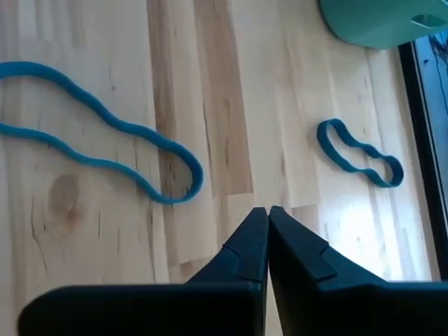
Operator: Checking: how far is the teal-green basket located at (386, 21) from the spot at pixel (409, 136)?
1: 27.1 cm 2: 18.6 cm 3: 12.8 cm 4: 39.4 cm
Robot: 2: 18.6 cm
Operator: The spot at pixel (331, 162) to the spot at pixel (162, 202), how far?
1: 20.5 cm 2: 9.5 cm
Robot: 1: 20.5 cm
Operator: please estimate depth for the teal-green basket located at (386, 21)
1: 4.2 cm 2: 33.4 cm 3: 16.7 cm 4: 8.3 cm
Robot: 2: 33.4 cm
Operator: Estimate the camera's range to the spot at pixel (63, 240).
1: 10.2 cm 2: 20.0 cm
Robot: 2: 20.0 cm
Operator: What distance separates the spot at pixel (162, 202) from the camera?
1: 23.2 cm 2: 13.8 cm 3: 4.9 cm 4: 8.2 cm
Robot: 1: 23.2 cm
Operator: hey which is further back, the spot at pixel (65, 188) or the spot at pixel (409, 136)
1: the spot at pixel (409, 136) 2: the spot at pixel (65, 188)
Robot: 1: the spot at pixel (409, 136)
